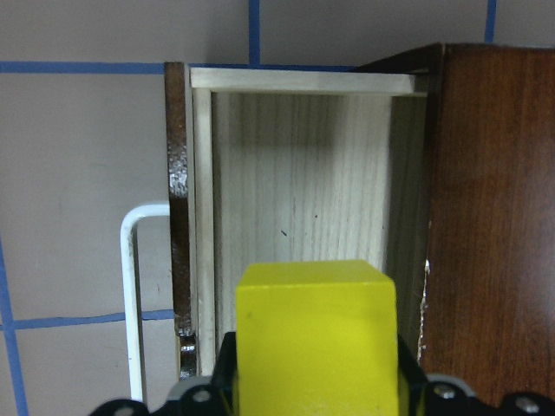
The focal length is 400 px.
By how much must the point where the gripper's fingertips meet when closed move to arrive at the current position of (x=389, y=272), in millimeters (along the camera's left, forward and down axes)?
(-68, 133, -11)

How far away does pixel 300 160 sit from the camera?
0.269 metres

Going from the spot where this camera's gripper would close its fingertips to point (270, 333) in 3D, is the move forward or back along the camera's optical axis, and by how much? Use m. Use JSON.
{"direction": "back", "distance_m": 0.030}

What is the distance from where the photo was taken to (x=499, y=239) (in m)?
0.216

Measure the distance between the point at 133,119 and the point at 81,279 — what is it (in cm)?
16.4

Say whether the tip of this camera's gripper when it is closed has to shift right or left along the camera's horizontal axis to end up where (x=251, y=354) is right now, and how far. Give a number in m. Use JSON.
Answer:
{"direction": "left", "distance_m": 0.021}

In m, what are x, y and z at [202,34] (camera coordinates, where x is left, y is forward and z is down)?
(0.071, 0.368, -0.161)

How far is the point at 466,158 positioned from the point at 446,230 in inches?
1.51

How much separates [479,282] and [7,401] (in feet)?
1.501

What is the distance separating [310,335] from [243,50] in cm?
31.5

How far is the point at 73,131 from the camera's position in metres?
0.364

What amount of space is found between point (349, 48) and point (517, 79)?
0.221m

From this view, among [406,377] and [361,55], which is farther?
[361,55]

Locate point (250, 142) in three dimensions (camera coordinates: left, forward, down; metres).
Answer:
(0.019, 0.259, -0.043)

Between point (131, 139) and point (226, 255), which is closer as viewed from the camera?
point (226, 255)

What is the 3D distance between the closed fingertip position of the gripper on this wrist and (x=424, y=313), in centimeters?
8.7

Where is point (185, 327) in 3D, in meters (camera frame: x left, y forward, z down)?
(0.051, 0.218, 0.064)

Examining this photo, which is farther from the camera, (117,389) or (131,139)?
(117,389)

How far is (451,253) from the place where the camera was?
0.213 meters

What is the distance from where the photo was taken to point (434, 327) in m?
0.220

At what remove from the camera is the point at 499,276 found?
0.726 feet

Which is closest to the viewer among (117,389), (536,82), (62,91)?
(536,82)

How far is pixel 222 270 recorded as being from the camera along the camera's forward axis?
276mm

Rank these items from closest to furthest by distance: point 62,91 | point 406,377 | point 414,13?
point 406,377
point 62,91
point 414,13

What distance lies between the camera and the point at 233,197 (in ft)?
0.872

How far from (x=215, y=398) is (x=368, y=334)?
0.170ft

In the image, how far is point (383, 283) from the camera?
130 mm
